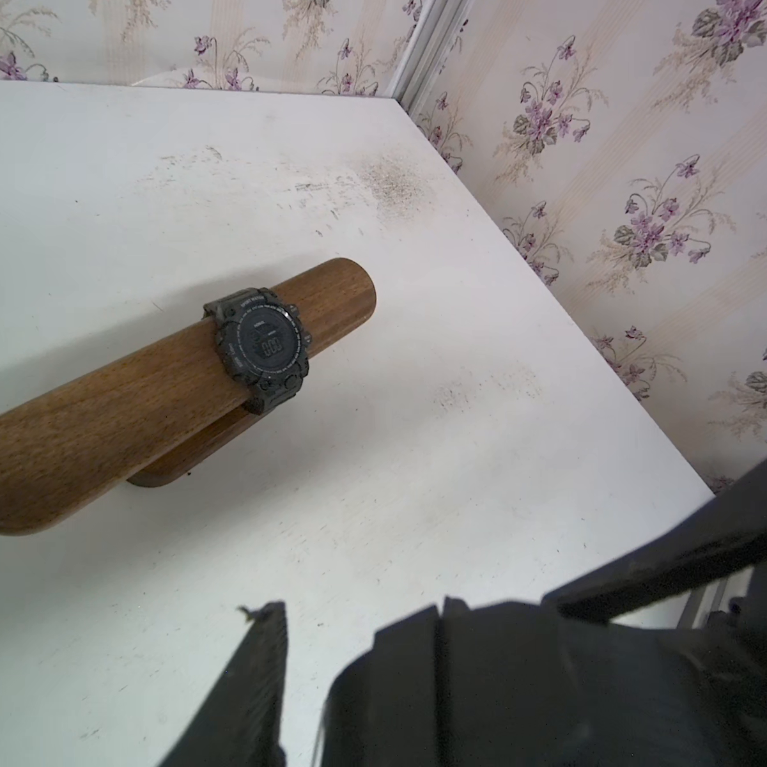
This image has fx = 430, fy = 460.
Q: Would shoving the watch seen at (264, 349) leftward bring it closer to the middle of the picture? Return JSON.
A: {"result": "no"}
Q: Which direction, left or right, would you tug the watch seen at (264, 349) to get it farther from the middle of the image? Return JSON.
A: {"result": "left"}
